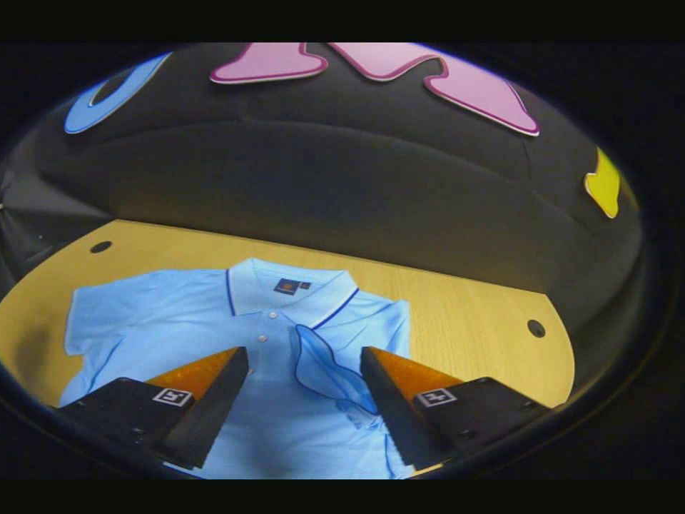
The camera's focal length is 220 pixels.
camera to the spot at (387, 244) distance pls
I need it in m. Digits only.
0.357

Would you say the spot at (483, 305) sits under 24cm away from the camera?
nope

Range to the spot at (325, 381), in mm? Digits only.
185

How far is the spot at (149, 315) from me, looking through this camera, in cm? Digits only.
18.0

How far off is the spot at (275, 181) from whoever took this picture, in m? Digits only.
0.280

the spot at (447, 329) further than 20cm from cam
yep

